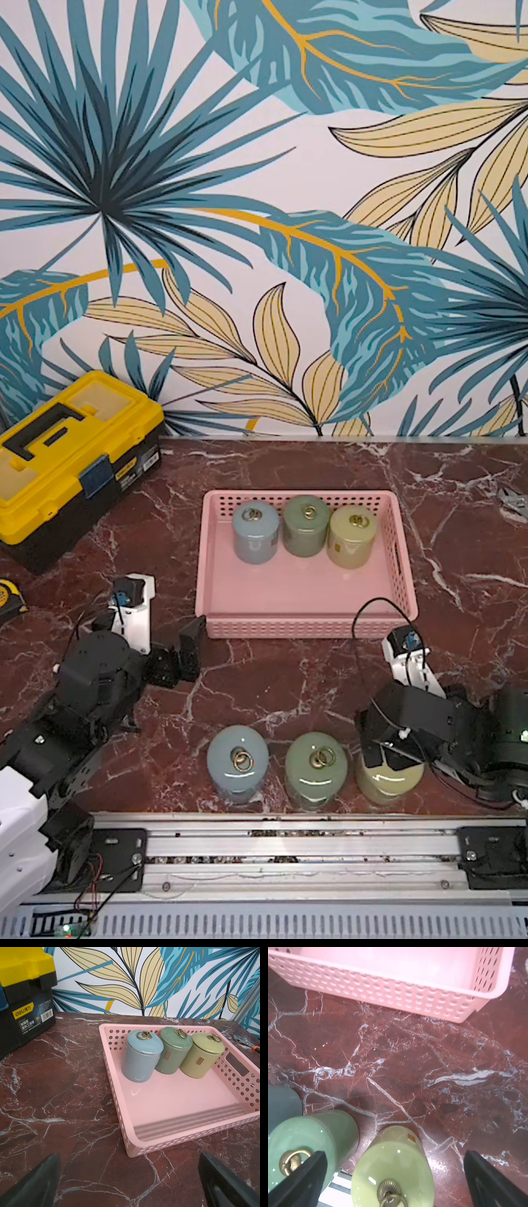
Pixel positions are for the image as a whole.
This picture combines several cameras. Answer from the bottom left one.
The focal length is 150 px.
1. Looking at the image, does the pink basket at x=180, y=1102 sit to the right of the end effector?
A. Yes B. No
A.
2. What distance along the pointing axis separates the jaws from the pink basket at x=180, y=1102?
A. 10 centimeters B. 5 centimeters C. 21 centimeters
C.
